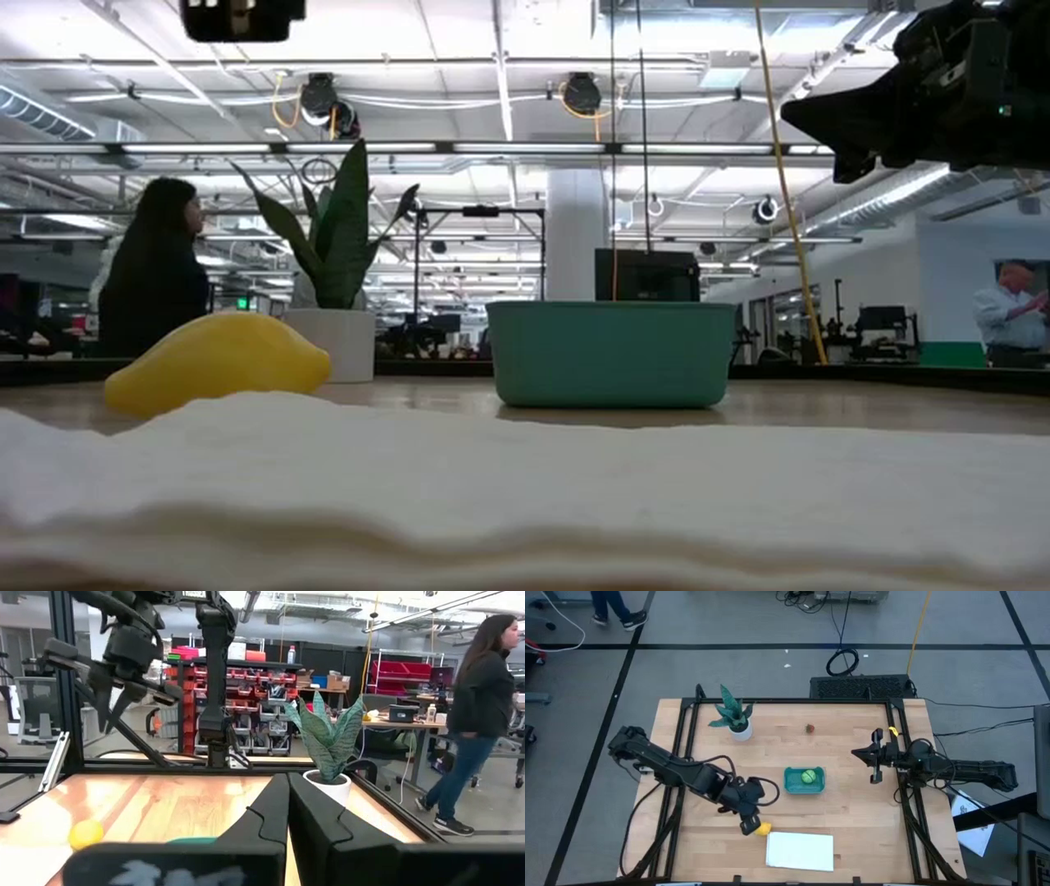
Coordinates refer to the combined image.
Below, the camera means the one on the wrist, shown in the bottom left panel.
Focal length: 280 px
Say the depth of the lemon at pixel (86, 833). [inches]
approximately 15.5 inches
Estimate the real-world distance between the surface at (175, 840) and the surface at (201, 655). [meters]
approximately 2.221 meters
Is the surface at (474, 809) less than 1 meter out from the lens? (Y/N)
N
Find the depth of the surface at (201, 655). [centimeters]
approximately 244.4 centimeters
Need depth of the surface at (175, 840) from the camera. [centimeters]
approximately 44.7 centimeters
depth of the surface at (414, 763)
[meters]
approximately 3.021 meters
